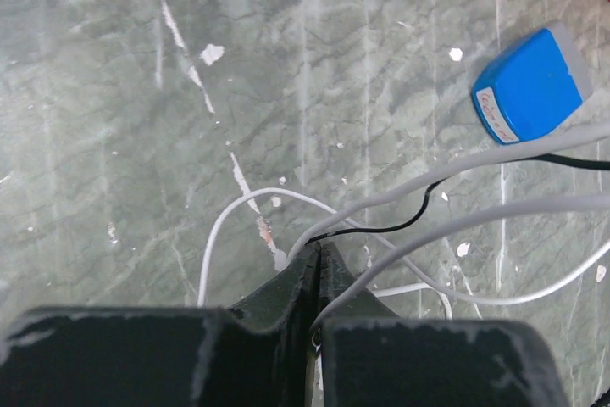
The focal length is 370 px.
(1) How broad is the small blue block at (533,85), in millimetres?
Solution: 57 millimetres
